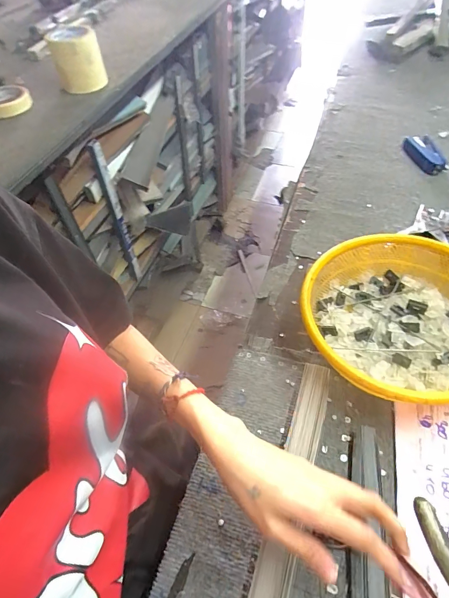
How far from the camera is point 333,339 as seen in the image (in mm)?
452

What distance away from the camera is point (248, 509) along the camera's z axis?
274 millimetres

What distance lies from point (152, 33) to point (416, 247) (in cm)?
82.9

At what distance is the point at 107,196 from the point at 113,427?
2.371 feet

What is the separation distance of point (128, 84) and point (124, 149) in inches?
7.46

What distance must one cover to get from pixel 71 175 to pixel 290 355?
2.058ft

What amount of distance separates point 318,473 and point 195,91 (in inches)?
47.76

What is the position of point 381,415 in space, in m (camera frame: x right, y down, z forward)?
(0.183, 0.135, 0.412)

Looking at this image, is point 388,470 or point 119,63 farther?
point 119,63

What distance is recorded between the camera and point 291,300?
20.55 inches

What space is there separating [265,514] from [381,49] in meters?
1.15

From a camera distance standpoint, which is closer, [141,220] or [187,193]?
[141,220]

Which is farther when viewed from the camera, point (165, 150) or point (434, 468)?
point (165, 150)

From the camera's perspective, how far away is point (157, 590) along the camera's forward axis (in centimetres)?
32.9

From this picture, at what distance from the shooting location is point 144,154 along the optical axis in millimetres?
967

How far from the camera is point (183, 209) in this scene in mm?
1175

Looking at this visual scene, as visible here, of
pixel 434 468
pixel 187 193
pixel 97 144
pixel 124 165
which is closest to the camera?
pixel 434 468

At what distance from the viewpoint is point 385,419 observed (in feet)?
1.34

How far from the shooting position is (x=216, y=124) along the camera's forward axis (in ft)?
4.88

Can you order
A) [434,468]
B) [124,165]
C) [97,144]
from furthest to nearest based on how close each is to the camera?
[124,165] → [97,144] → [434,468]

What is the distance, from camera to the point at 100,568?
0.866 ft

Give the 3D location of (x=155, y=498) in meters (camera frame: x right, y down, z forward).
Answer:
(-0.075, 0.216, 0.389)

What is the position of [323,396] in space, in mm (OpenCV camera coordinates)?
(118, 116, 421)
